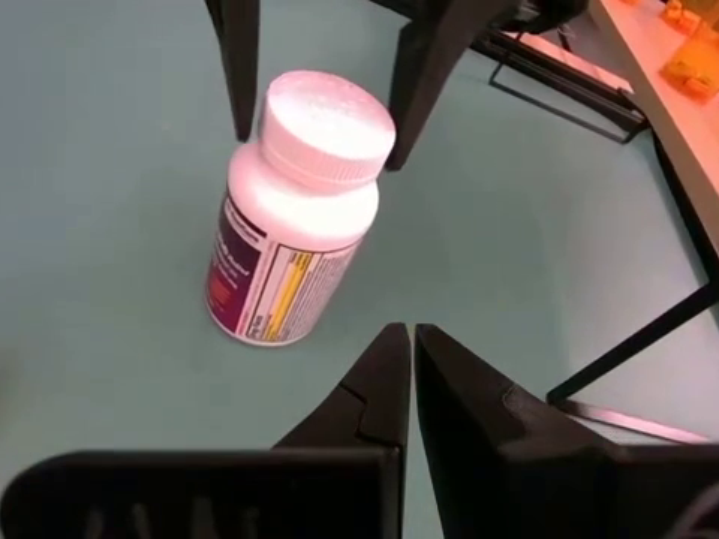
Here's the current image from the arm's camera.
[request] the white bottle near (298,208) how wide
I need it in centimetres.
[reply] Approx. 5.7 cm
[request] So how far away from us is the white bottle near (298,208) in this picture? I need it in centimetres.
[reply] Approx. 18.3 cm
